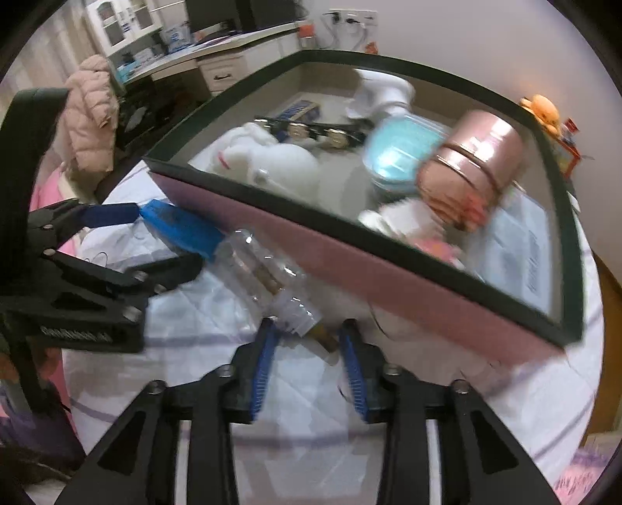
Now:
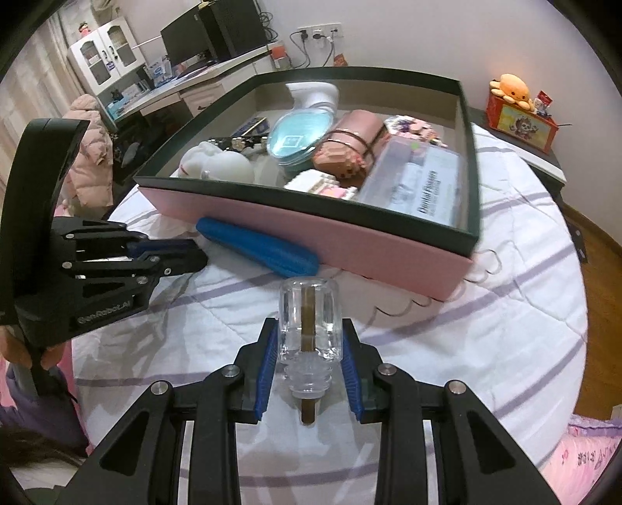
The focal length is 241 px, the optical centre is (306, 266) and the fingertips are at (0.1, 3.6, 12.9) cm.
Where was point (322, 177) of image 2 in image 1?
[432, 219]
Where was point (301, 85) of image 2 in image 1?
[375, 75]
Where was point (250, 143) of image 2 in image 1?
[314, 134]
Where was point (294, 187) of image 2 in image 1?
[392, 223]
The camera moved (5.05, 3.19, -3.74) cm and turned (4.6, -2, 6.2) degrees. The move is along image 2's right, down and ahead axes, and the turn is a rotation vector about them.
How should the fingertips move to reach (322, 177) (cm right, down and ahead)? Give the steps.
Match in image 1: (432, 219)
Lens distortion: too large to triangulate
Depth by eye ~ 14.7 cm
Right of the camera ~ 1.1 cm
Down from the camera ~ -5.7 cm
From the fingertips = (right, down, depth) - fingertips = (1.1, -5.7, 14.7) - (0.1, 3.6, 12.9) = (1.0, -9.3, 1.8) cm
Between the fingers? no
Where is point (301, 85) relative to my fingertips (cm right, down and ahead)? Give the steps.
Match in image 1: (375, 75)
Lens distortion: too large to triangulate
Depth by eye ~ 19.1 cm
Right of the camera ~ -0.4 cm
Down from the camera ~ -18.2 cm
From the fingertips = (right, down, depth) - fingertips = (-0.4, -18.2, 19.1) - (0.1, 3.6, 12.9) = (-0.5, -21.8, 6.2) cm
Between the fingers? no
